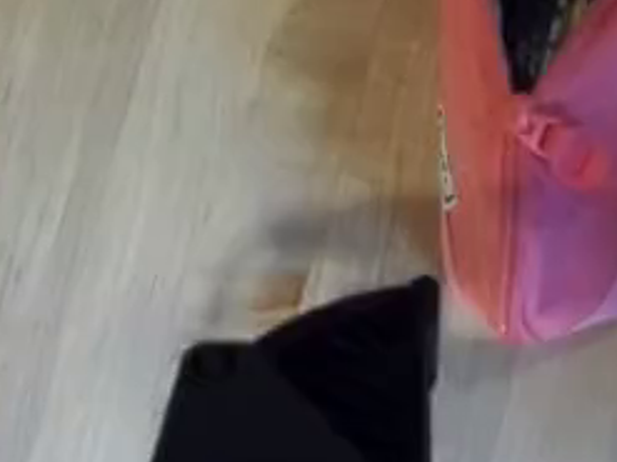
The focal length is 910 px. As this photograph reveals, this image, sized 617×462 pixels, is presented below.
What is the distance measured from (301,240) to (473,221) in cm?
9.1

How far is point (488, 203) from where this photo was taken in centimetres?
29.1

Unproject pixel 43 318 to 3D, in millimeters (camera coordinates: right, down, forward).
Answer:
(-107, 36, 395)

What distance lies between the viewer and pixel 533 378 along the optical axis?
1.163 ft

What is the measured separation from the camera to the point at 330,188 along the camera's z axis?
14.81 inches

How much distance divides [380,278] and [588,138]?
0.114 metres

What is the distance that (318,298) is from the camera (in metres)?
0.373

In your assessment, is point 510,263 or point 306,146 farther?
point 306,146

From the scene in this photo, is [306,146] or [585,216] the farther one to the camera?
[306,146]

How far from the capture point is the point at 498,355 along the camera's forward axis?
358 millimetres

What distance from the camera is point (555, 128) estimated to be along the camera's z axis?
0.903 feet

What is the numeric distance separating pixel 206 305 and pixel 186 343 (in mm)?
18

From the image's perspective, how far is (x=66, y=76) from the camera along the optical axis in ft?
1.316

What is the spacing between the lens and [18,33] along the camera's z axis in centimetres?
40.6

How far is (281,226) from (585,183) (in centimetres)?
13.6

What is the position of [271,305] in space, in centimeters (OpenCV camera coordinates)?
(-1.4, 3.1, 37.7)

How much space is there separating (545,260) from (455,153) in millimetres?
50

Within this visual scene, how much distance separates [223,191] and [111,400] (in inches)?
3.83

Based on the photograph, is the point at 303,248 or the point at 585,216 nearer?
the point at 585,216

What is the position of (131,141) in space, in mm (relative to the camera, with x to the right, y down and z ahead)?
(-72, -37, 394)

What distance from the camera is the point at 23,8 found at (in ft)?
1.335

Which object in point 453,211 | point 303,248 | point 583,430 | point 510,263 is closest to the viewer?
point 510,263

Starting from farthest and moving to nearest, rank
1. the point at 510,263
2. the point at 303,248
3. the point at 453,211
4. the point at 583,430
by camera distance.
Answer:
the point at 303,248 > the point at 583,430 > the point at 453,211 > the point at 510,263
